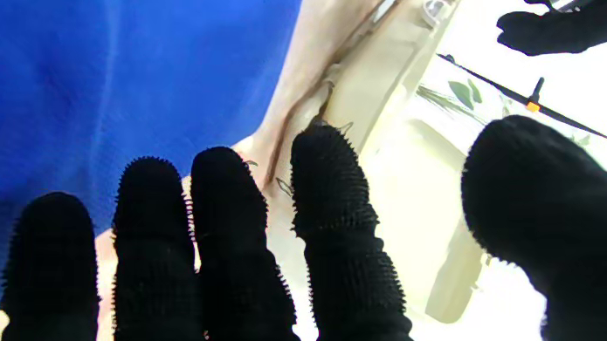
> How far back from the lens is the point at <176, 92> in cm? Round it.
18
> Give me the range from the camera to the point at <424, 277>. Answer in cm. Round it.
66
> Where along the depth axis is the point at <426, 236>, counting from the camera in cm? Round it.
71
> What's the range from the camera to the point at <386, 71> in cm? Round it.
43
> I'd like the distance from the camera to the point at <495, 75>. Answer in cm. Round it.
127
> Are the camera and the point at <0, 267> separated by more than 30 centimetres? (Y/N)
N
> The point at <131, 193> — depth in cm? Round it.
10
